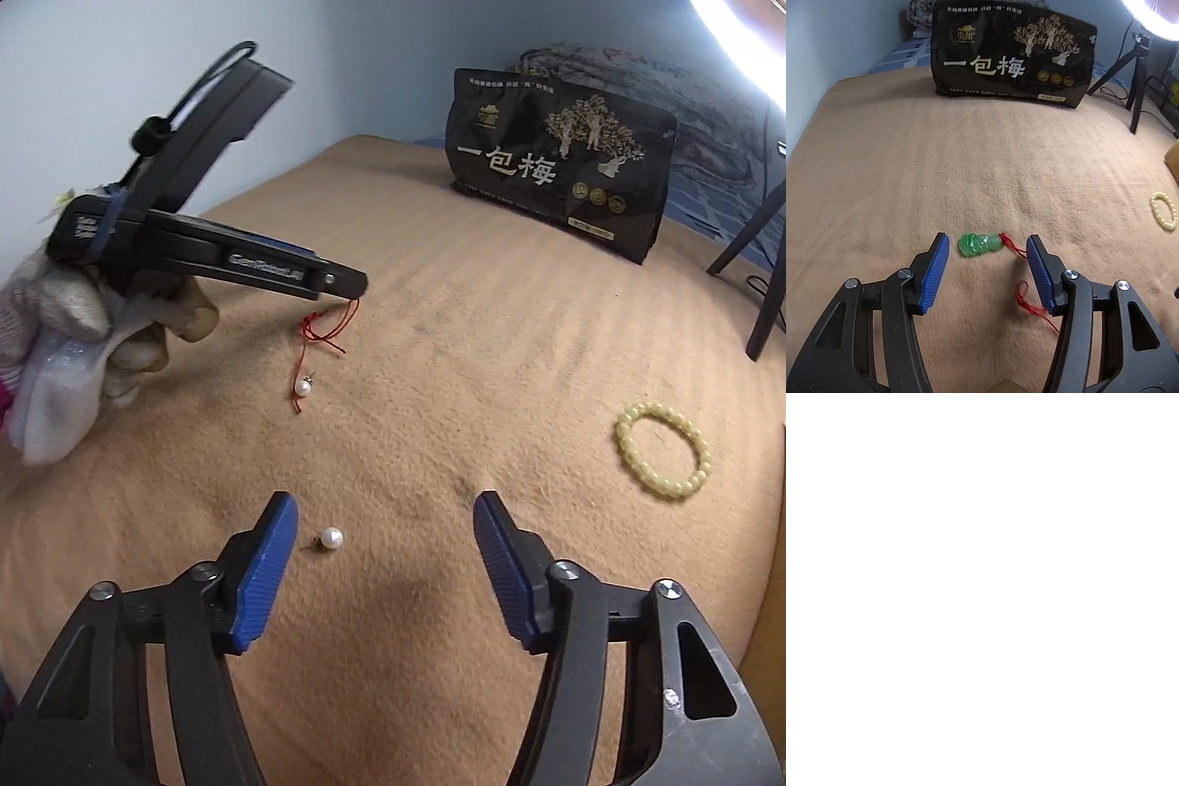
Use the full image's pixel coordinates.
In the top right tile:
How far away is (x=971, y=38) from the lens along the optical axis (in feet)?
0.576

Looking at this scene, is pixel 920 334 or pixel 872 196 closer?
pixel 920 334

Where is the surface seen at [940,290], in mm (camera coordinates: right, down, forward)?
(-28, 62, 108)

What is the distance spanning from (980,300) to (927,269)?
0.159 feet

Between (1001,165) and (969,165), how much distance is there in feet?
0.096

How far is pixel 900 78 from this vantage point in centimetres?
27.2

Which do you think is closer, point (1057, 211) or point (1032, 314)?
point (1032, 314)

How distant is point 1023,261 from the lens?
12.2 cm

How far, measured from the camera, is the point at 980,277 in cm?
11.5

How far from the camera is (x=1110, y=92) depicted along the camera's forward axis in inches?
13.30

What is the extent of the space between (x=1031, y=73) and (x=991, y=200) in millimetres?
195

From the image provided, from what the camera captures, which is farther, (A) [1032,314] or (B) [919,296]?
(A) [1032,314]

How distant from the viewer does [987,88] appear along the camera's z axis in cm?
23.0

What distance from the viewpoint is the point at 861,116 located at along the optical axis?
0.675ft

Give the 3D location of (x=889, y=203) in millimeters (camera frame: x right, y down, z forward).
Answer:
(-77, 6, 140)

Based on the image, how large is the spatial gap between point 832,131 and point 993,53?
0.818 feet

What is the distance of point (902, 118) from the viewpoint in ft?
0.666
